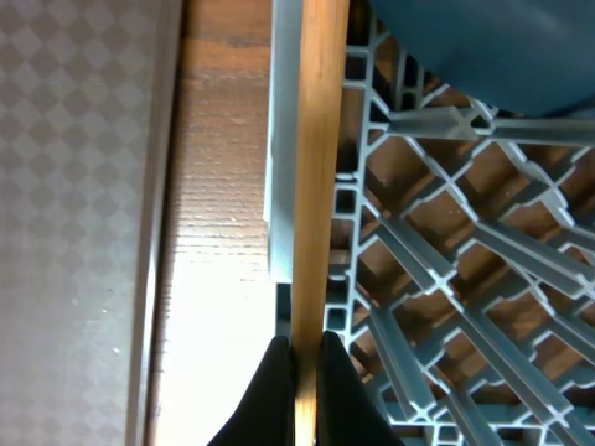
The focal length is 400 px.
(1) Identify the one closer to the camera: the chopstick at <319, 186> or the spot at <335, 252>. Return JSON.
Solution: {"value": "chopstick at <319, 186>"}
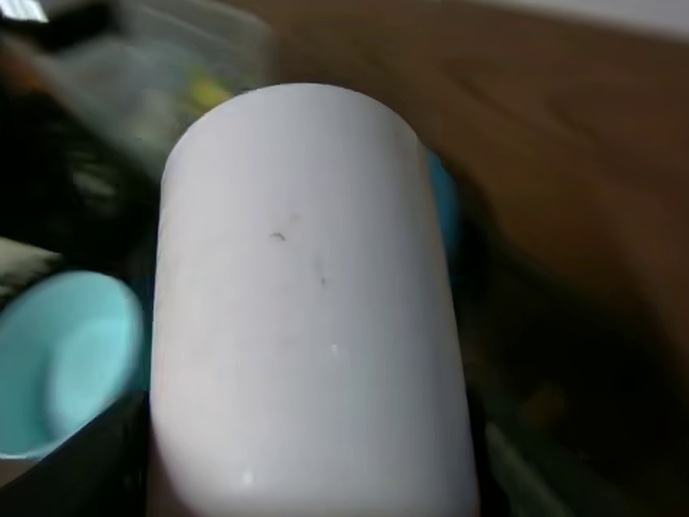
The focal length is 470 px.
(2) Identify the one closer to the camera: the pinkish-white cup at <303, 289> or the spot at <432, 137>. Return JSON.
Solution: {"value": "pinkish-white cup at <303, 289>"}
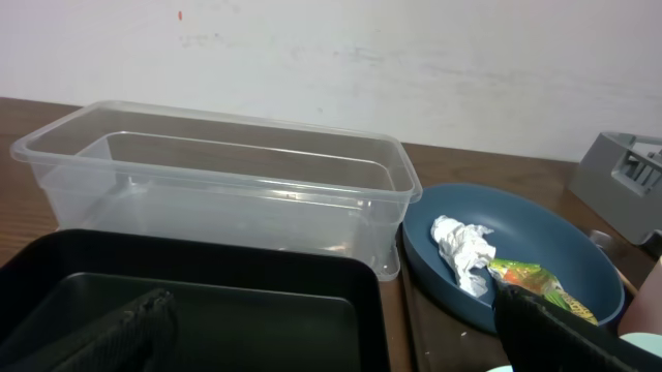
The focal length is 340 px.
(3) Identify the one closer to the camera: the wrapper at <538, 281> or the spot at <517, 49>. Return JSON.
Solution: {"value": "wrapper at <538, 281>"}
